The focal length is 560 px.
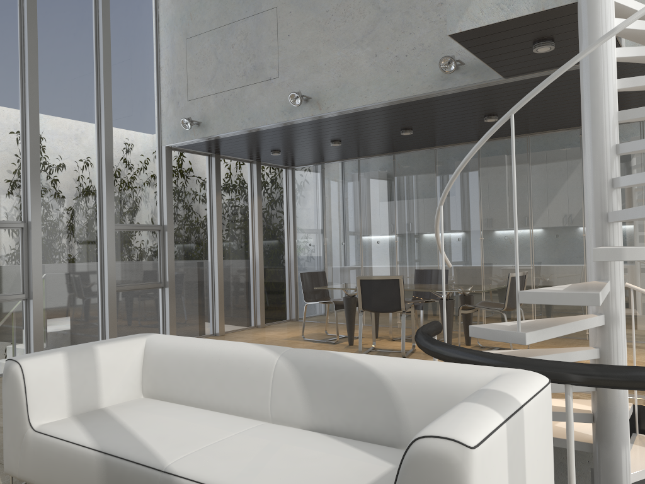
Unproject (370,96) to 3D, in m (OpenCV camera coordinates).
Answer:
(0.49, -1.48, 5.70)

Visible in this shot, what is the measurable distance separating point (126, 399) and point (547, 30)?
12.0 ft

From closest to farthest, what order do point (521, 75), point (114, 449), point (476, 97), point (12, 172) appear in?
point (114, 449) → point (521, 75) → point (476, 97) → point (12, 172)

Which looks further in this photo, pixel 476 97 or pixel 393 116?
pixel 393 116

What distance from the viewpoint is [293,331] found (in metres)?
8.55

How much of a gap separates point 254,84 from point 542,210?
4.06 meters

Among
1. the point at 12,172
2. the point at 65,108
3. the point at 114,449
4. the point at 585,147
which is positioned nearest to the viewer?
the point at 114,449

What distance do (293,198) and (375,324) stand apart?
3136 mm

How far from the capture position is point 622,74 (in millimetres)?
4913

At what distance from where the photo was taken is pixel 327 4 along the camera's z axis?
6.00 meters

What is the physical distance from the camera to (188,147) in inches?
305

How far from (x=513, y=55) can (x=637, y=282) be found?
12.7ft

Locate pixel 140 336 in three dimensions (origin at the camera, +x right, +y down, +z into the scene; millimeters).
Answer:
(-1150, 600, 3534)

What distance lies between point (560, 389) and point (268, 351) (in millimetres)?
1762

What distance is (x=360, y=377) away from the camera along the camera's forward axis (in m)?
2.53

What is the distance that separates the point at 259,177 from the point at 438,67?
4.40m

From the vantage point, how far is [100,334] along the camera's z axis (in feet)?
22.3

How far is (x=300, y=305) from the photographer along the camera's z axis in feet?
31.9

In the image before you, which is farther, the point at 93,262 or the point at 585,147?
the point at 93,262

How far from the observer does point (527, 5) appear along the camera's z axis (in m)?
3.58

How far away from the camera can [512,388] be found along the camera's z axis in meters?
1.99

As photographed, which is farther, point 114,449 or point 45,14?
point 45,14

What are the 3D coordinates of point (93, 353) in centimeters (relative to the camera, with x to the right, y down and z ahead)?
(-131, 64, 320)
